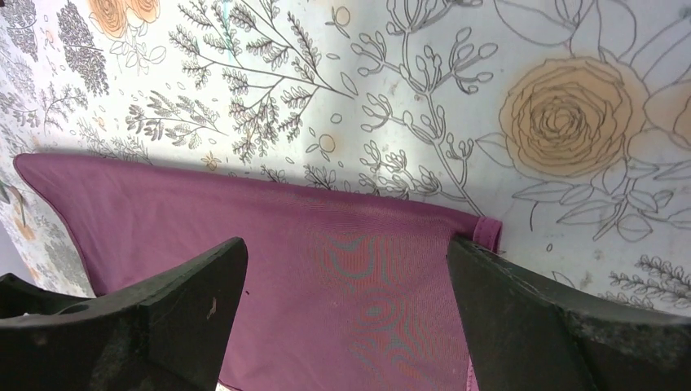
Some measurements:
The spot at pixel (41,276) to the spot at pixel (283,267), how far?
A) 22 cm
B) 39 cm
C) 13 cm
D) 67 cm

D)

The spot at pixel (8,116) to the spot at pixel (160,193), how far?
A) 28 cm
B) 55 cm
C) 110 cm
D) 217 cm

A)

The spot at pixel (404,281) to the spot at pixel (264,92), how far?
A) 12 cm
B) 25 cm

A)

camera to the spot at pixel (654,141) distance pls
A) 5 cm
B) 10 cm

B)

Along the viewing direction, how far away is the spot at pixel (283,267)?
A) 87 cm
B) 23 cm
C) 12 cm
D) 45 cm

B)

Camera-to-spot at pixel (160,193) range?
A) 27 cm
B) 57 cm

A)

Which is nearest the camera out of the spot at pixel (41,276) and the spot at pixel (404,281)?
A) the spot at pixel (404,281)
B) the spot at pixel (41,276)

A)

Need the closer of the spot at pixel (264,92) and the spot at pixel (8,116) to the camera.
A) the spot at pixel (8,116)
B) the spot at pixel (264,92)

B)

